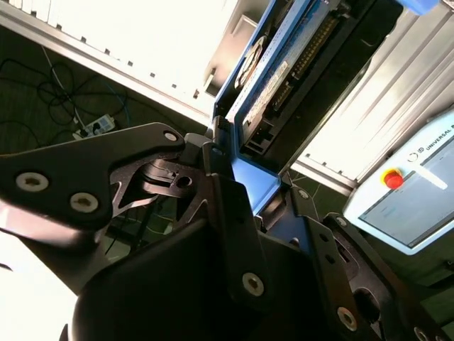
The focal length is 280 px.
Seen from the camera, the red button lies at a depth of 499mm.
The true width of the red button is 29mm.
